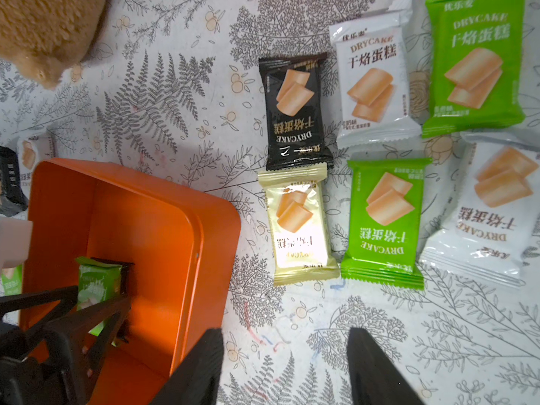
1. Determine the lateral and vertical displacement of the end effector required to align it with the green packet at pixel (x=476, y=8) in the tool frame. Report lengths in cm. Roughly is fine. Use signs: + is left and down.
[-11, -12]
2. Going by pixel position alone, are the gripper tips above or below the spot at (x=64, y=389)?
above
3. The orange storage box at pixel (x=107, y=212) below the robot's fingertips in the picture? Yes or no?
no
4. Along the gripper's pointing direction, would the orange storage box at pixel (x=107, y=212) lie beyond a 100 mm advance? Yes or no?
yes
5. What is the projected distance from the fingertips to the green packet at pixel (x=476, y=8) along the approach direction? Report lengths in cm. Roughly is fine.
12
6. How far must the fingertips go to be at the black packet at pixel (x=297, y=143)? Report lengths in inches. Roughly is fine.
5
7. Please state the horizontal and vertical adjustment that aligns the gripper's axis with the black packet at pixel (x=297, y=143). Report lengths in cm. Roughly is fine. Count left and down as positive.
[-1, -4]
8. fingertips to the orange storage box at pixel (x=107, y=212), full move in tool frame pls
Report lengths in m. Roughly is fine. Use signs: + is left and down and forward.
[0.19, 0.05, 0.17]
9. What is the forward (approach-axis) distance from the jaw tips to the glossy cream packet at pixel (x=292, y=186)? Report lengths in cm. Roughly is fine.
11
